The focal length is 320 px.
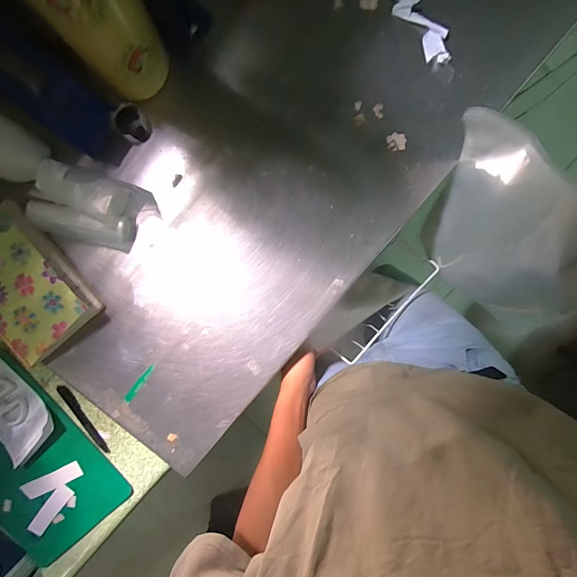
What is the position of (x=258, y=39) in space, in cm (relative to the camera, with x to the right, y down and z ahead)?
(-4.4, -34.4, 47.4)

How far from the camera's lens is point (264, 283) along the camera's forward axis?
470 mm

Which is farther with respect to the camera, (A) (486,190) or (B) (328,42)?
(B) (328,42)

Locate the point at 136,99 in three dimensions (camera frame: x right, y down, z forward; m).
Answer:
(-0.206, -0.251, 0.444)

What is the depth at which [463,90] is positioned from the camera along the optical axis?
0.473 metres

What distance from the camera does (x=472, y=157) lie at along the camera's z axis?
0.440 meters

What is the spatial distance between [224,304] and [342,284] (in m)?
0.174

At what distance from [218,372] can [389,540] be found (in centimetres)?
31.2

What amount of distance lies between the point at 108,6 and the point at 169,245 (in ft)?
0.840

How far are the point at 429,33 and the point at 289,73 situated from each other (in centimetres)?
19.3

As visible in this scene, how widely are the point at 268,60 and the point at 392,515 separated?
55.7 centimetres

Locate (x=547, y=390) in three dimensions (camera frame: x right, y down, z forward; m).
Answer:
(1.043, 0.419, 1.319)

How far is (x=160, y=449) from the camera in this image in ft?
1.526

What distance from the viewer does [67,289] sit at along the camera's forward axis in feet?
1.373

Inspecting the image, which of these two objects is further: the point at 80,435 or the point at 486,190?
the point at 80,435

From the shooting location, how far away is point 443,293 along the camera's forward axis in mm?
624

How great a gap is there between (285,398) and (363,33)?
1.719ft

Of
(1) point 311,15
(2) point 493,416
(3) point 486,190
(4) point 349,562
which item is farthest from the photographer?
(1) point 311,15

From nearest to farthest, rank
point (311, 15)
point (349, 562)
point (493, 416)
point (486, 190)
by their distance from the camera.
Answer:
point (349, 562) < point (493, 416) < point (486, 190) < point (311, 15)

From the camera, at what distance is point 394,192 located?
0.471m

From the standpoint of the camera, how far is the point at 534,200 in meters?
0.379

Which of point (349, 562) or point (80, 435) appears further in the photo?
point (80, 435)

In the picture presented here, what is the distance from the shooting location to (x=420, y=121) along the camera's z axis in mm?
472
